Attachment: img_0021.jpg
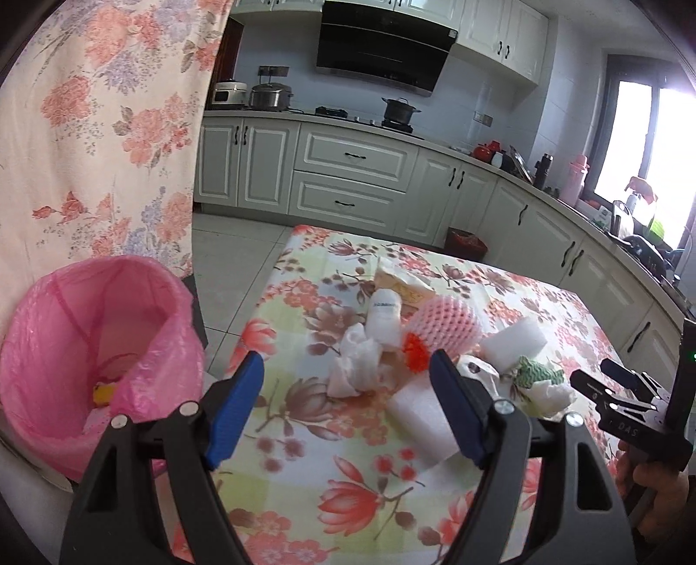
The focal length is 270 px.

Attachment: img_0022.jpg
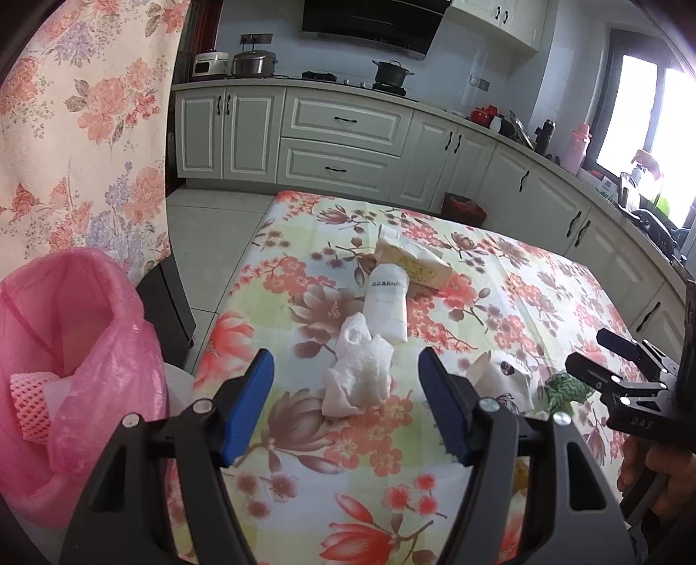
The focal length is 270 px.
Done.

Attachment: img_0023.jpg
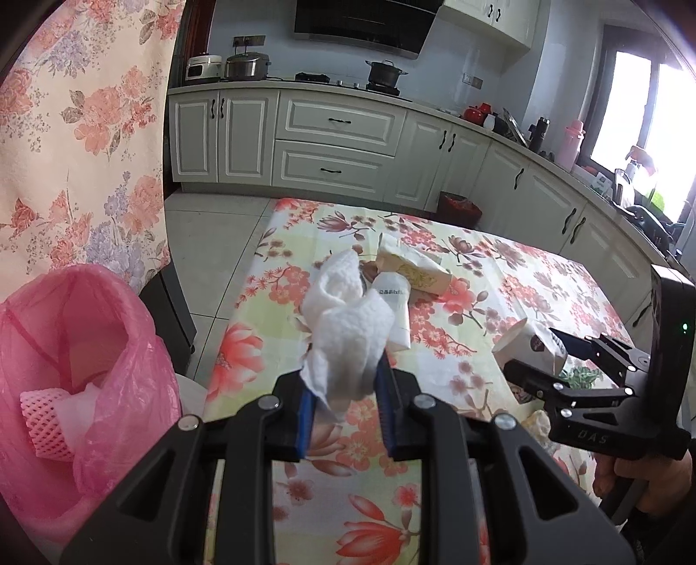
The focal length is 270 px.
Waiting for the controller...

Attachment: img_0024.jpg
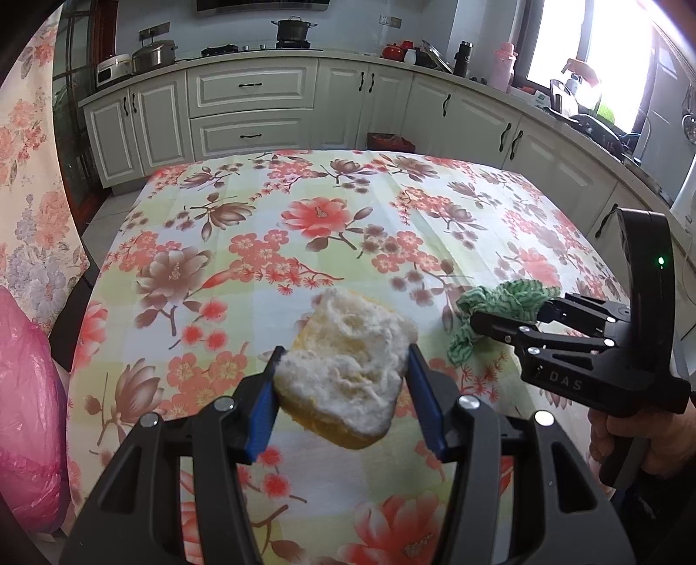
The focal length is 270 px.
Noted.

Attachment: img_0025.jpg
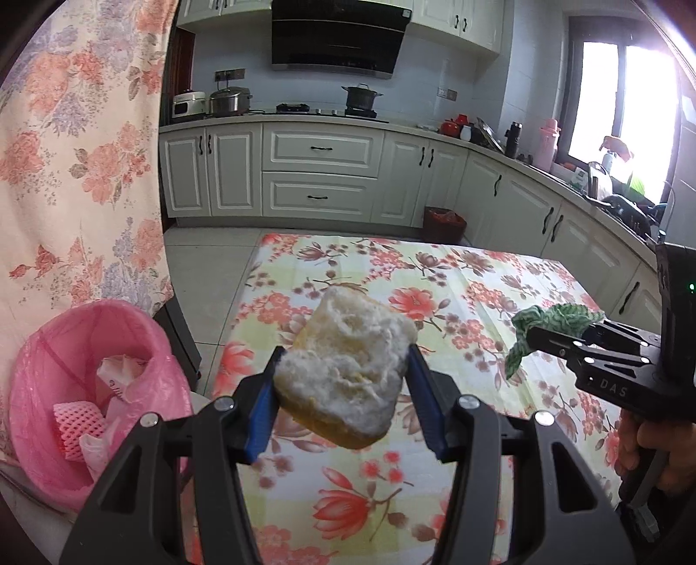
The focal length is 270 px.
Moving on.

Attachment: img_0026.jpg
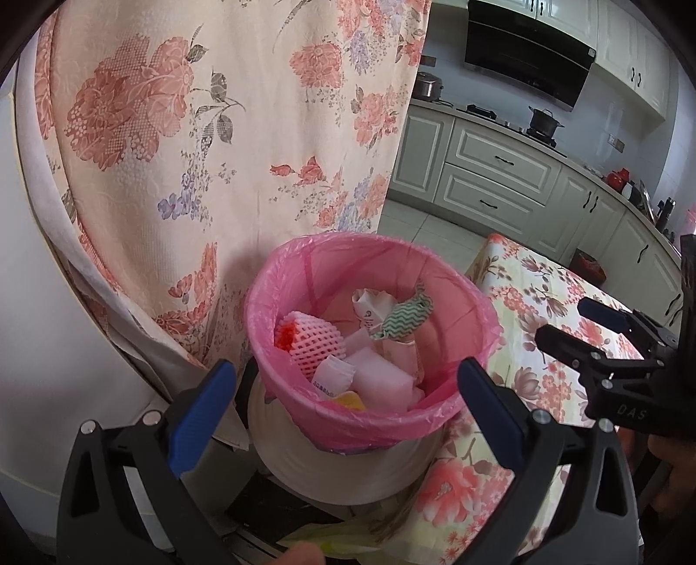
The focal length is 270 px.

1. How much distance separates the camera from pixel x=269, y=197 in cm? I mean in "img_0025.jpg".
It's 165.1 cm away.
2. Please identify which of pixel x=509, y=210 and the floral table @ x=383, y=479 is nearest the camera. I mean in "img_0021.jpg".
The floral table @ x=383, y=479 is closer.
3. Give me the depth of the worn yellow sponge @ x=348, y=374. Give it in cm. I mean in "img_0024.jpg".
Its depth is about 10.0 cm.
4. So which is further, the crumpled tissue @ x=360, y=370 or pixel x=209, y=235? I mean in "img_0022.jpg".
Pixel x=209, y=235, I'd say.
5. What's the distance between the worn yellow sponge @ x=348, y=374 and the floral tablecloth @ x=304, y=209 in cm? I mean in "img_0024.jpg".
Best guess: 23.2 cm.
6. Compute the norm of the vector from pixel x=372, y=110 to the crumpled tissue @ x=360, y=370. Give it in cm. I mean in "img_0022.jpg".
Best guess: 155.4 cm.
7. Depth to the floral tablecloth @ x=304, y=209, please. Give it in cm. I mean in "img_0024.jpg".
About 29.2 cm from the camera.
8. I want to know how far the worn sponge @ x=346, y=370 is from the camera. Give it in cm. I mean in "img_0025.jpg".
The depth is 10.1 cm.
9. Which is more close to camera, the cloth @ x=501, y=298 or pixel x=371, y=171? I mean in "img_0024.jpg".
The cloth @ x=501, y=298 is in front.
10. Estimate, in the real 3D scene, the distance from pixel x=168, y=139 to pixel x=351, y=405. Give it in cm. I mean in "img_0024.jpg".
roughly 178.3 cm
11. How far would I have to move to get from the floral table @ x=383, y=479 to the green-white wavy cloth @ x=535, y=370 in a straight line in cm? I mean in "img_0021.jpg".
I'd say 23.5 cm.
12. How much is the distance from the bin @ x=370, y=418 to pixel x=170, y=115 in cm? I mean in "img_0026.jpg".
My estimate is 25.5 cm.
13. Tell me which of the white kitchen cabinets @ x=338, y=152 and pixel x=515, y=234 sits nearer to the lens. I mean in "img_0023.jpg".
That would be pixel x=515, y=234.
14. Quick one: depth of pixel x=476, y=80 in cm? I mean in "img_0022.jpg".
I'd say 146.1 cm.
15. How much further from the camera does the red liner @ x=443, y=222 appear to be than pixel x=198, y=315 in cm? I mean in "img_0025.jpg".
I'd say 43.8 cm.
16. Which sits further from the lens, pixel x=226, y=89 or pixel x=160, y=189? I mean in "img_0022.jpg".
pixel x=226, y=89
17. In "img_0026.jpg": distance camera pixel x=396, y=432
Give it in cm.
I'd say 16.8 cm.
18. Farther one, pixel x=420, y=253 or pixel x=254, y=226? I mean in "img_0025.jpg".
The more distant is pixel x=254, y=226.
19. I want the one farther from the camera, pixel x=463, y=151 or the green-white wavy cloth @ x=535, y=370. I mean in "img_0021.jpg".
Pixel x=463, y=151, it's more distant.
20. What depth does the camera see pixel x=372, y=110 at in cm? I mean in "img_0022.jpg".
Around 129.5 cm.
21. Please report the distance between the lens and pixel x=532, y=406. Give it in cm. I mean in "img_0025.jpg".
Pixel x=532, y=406 sits about 26.0 cm away.
